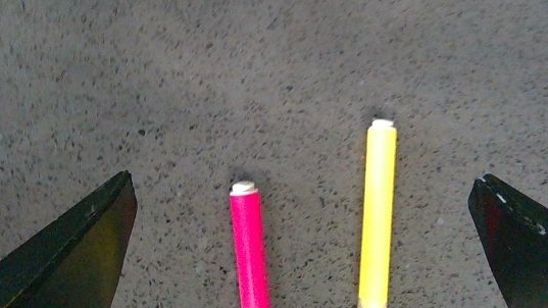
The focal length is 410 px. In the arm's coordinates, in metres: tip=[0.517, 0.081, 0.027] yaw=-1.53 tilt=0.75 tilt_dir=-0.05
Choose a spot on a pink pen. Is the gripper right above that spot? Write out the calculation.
Pink pen: pixel (245, 196)
Going straight down, the gripper lands at: (255, 185)
Gap right in the image ≈ -0.005 m
Gap up in the image ≈ -0.006 m
Image right, in the arm's axes = (cos(yaw), sin(yaw)) = (cos(-1.53), sin(-1.53)) = (0.041, -0.999)
Image up, in the arm's axes = (-sin(yaw), cos(yaw)) = (0.999, 0.041)
Move = gap right × image right + gap up × image up = -0.005 × (0.041, -0.999) + (-0.006) × (0.999, 0.041) = (-0.006, 0.005) m
Goal = tip + move = (0.517, 0.081) + (-0.006, 0.005) = (0.511, 0.086) m
Distance to move = √((-0.006)² + 0.005²) = 0.008 m
Lined up (within 0.02 m)? 0.008 < 0.02, so yes
